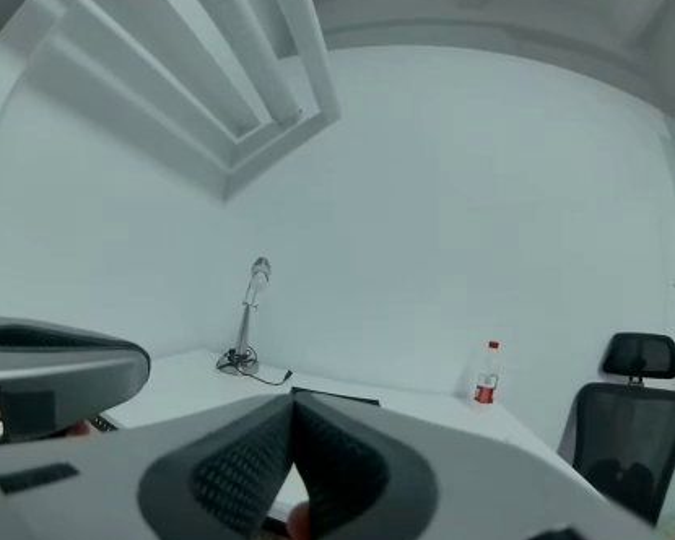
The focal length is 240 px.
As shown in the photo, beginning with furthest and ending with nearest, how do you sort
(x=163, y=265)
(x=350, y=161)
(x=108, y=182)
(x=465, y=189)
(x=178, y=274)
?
(x=350, y=161)
(x=465, y=189)
(x=178, y=274)
(x=163, y=265)
(x=108, y=182)

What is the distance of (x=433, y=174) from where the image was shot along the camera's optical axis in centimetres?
95.0

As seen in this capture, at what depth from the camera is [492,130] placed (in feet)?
3.063

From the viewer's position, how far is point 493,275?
2.843ft

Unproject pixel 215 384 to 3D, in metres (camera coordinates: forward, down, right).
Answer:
(0.647, 0.357, -0.363)

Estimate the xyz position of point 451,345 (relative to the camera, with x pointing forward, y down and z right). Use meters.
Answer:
(0.858, 0.270, 0.419)

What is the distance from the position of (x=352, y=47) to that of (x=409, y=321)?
56.99 inches

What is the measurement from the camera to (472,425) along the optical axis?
611 mm

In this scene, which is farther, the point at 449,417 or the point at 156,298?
the point at 156,298

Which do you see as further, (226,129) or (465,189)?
(226,129)

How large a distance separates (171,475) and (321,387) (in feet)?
2.719

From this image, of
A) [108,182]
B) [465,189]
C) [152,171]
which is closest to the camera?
[108,182]

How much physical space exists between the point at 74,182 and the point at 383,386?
3.937 feet

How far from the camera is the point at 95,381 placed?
70 millimetres

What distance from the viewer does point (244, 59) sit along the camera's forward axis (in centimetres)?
69.9

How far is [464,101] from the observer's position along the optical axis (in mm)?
970

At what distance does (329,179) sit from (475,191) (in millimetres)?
596

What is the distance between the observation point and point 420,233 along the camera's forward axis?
0.929 m

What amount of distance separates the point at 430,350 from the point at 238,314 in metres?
0.788

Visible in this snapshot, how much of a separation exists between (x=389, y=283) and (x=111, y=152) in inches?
41.34

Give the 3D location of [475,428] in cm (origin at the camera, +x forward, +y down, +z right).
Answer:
(59.4, 43.6, 40.4)

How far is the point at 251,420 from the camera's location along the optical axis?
0.077m

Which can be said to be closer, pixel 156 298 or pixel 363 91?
pixel 156 298
